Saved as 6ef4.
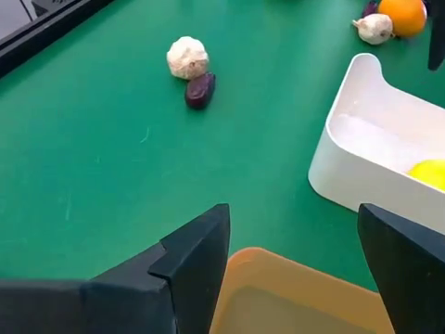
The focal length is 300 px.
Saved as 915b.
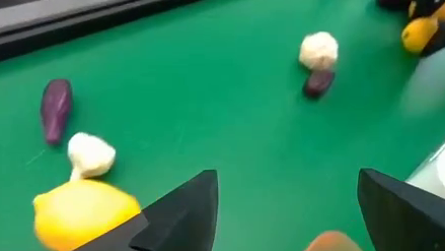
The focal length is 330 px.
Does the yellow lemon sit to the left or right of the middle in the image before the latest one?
right

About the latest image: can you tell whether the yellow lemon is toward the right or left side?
left

